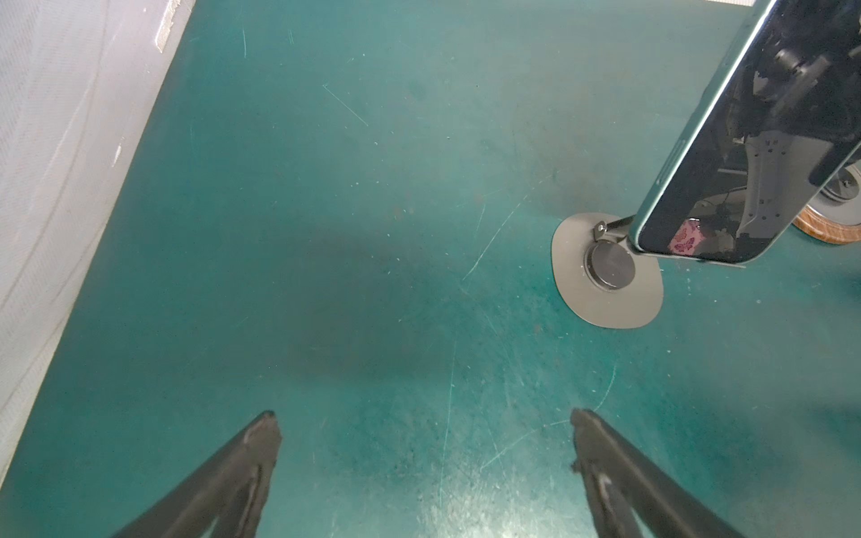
**Someone wants to drag the gray stand seen at [608, 281] to the phone. Do they drag it right or left in the picture?**
right

**If the camera-carrying gripper advances 3 in, do the fingertips stop short of the point even with the gray stand seen at [608, 281]? True or false?**
True

**Quick question: up or down in the image to get the gripper away from the phone?**
down

**For reaching the phone, does the gray stand seen at [608, 281] go up or down in the picture?**
up

**Taking the phone as the reference, is the gray stand seen at [608, 281] closer or farther from the camera's point of view?**
farther

